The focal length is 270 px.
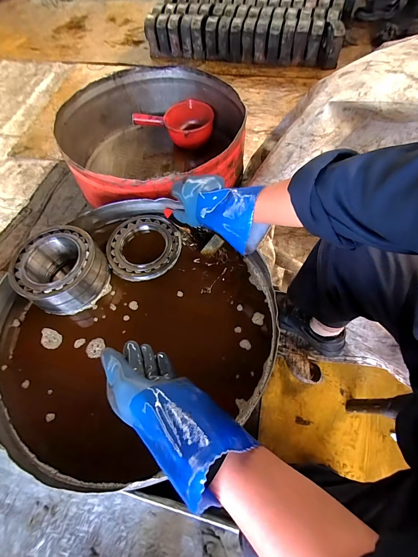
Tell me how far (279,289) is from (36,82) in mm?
1809

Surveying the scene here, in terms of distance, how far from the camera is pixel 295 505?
0.788 feet

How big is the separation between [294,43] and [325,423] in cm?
178.1

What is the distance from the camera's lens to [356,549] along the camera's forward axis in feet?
0.72

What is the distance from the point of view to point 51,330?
0.57m

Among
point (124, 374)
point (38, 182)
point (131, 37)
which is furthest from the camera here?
point (131, 37)

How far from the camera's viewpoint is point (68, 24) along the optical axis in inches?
75.05

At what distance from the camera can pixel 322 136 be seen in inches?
27.83

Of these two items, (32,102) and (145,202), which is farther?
(32,102)

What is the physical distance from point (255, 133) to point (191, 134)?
50.4 cm

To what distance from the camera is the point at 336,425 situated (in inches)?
28.81

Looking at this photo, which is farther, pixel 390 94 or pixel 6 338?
pixel 390 94

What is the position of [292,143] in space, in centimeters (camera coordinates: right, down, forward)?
(22.3, -36.0, 73.0)

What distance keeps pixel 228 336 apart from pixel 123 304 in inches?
9.22

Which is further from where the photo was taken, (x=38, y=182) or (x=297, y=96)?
(x=297, y=96)

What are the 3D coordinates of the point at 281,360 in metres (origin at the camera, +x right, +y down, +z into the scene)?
(0.217, 0.246, 0.820)

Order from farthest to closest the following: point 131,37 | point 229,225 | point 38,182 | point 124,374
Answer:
point 131,37 > point 38,182 > point 229,225 > point 124,374

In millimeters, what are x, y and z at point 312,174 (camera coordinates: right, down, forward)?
(136, -137, 360)

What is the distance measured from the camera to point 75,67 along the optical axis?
5.275 feet

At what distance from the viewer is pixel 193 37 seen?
61.32 inches

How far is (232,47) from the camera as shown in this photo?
1544 millimetres

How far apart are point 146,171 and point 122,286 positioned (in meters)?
0.56

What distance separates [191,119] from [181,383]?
1032 mm
